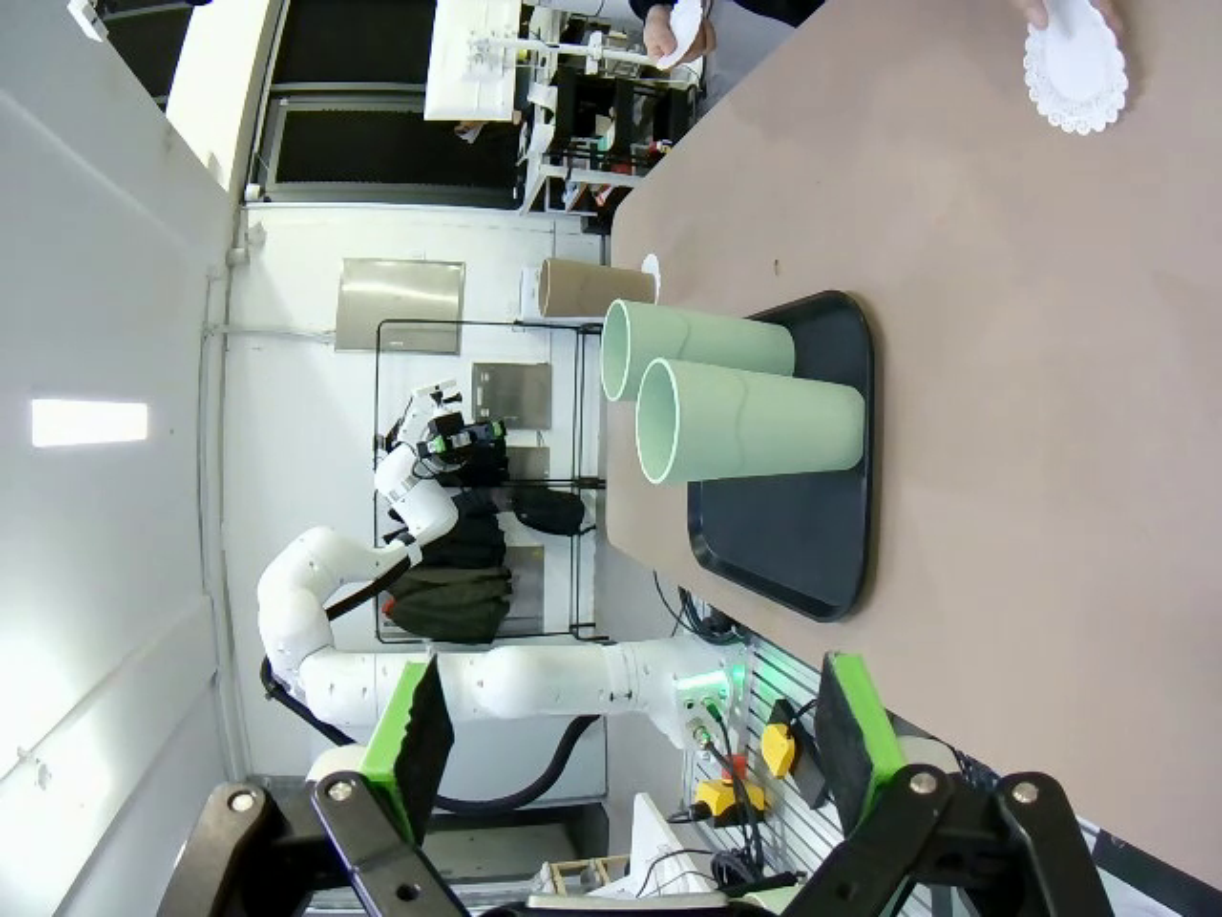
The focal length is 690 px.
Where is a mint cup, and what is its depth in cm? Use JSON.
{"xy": [711, 421], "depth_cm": 44.4}
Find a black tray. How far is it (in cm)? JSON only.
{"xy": [787, 535], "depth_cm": 61.3}
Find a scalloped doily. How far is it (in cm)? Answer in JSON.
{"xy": [1072, 62], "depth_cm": 27.3}
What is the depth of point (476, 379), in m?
4.269
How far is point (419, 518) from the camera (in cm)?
120.8
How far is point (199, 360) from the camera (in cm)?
341.5
